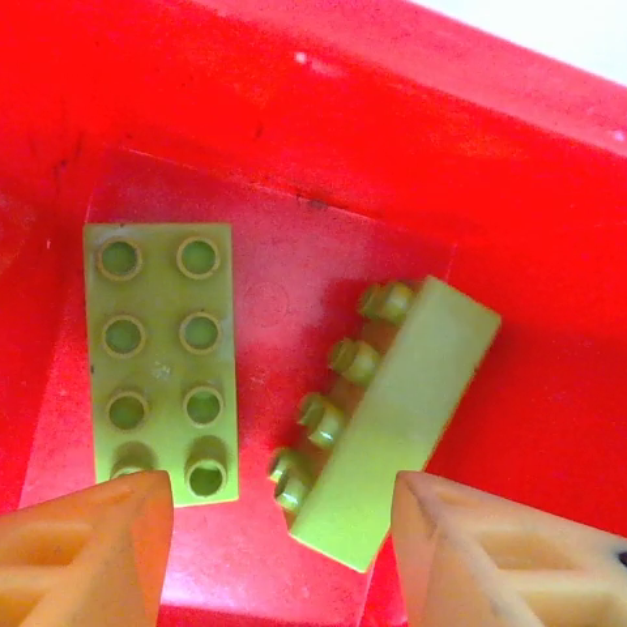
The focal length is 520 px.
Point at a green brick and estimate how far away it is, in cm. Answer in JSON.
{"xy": [160, 329], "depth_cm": 11.5}
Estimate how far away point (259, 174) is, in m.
0.125
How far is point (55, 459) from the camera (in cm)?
13.3
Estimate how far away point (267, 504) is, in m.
0.145
